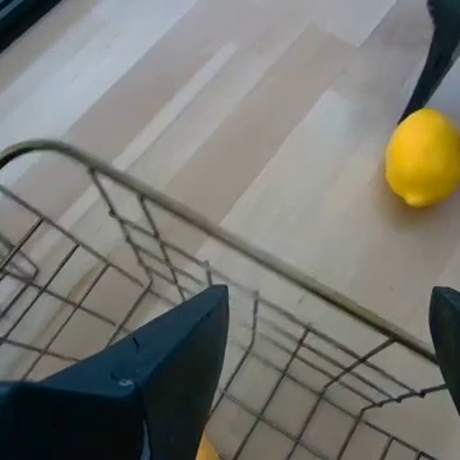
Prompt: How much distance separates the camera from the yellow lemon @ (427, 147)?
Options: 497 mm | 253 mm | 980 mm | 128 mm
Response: 253 mm

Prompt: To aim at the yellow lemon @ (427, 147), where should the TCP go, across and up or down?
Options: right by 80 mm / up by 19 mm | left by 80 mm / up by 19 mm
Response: right by 80 mm / up by 19 mm

